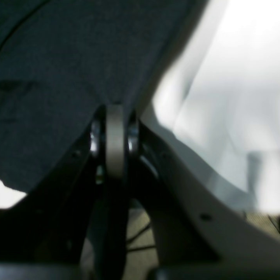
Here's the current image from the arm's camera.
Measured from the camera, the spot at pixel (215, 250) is 2 inches away.
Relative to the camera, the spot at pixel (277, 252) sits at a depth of 2 inches.
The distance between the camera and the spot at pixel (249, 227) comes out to 2 inches.
